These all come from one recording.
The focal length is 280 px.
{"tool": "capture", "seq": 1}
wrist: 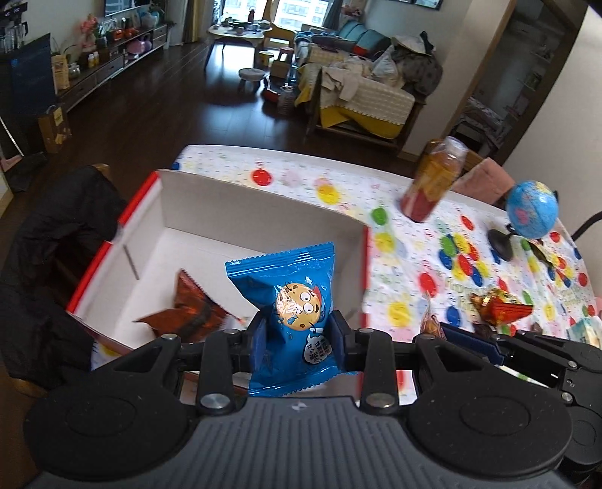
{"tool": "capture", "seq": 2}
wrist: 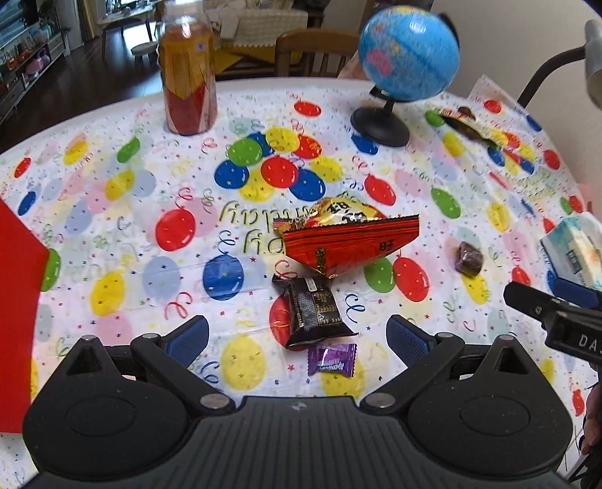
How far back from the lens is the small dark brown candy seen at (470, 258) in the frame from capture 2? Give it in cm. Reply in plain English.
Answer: 27.2 cm, roughly.
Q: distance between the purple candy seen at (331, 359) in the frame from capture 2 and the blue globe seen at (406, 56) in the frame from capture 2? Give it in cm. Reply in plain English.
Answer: Estimated: 32.4 cm.
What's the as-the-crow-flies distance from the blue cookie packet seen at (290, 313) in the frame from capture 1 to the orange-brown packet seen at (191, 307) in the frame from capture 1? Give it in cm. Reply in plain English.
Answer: ~17.8 cm
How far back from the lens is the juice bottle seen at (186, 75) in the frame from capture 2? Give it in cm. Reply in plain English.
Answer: I'd say 26.4 cm.
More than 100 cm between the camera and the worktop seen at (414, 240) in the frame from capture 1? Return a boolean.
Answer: false
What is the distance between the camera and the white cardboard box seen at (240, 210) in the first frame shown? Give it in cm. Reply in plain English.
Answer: It's 35.4 cm away.
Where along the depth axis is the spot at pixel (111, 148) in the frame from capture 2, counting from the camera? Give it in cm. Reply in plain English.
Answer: 31.4 cm or so.
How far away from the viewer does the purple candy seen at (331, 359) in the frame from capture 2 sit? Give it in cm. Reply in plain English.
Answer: Roughly 21.5 cm.
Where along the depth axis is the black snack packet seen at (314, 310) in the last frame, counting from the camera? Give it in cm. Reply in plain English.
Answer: Estimated at 21.2 cm.
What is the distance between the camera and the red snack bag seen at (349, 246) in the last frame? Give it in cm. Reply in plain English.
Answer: 21.3 cm, roughly.
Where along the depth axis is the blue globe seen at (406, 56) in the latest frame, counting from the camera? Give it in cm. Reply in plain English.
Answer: Somewhere near 24.7 cm.
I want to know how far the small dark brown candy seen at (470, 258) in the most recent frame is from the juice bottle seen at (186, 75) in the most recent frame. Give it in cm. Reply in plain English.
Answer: I get 38.4 cm.
